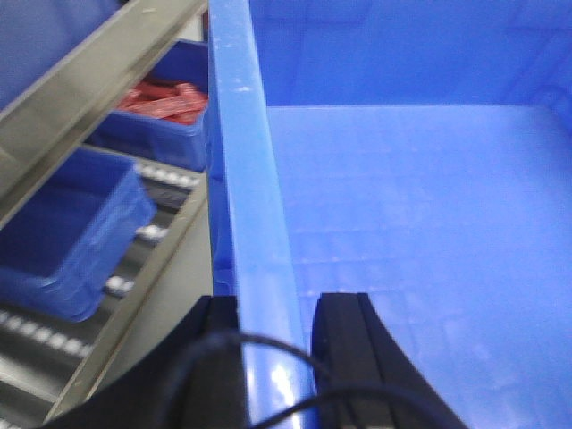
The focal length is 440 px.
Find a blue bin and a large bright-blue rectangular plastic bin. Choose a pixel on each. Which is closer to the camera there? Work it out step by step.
Blue bin: pixel (92, 205), depth ≈ 103.3 cm
Large bright-blue rectangular plastic bin: pixel (390, 145), depth ≈ 35.9 cm
Comparison: 35.9 < 103.3
Closer to the camera: large bright-blue rectangular plastic bin
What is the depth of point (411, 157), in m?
0.353
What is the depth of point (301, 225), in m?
0.312
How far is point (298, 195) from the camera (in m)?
0.326
